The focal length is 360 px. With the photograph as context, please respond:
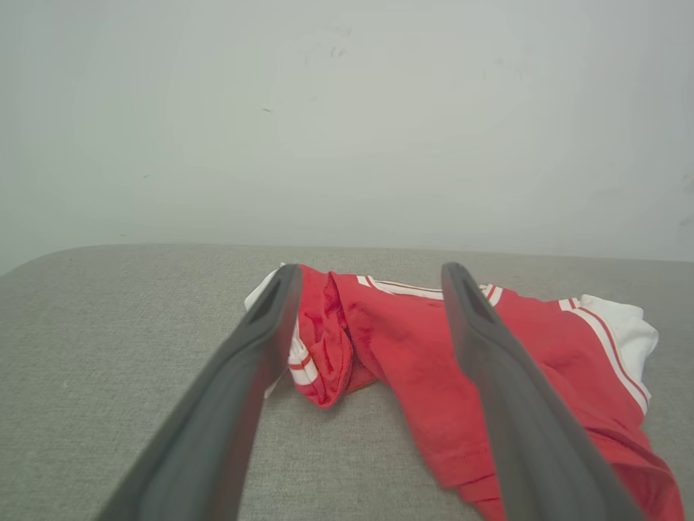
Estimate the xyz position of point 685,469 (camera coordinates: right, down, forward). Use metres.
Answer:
(0.228, 0.143, 0.209)

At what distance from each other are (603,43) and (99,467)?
790 millimetres

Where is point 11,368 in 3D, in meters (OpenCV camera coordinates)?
(-0.255, 0.082, 0.284)

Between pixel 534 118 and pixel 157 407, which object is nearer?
pixel 157 407

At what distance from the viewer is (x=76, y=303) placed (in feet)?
1.181

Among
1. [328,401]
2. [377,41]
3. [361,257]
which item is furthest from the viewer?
[377,41]

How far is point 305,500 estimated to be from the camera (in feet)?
0.665

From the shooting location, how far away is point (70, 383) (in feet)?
0.889

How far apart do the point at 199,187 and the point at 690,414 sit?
0.688 m

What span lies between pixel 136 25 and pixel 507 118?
0.585m

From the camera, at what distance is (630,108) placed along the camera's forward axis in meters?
0.555

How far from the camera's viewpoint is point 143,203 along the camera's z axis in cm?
63.7

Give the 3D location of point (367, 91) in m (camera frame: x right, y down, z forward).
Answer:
(0.033, -0.267, 0.551)

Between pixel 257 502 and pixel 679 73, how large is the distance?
0.842 meters

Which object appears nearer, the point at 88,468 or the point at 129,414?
the point at 88,468

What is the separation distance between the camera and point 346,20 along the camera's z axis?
0.508 meters

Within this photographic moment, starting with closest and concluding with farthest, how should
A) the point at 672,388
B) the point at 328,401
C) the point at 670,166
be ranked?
the point at 328,401, the point at 672,388, the point at 670,166

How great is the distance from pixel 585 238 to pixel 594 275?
27.8 cm

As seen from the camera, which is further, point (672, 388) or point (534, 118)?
point (534, 118)

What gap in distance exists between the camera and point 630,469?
0.165 m

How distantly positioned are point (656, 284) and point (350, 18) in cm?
57.4

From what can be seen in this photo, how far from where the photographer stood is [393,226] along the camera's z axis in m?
0.655

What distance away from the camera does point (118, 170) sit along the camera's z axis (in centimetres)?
61.0
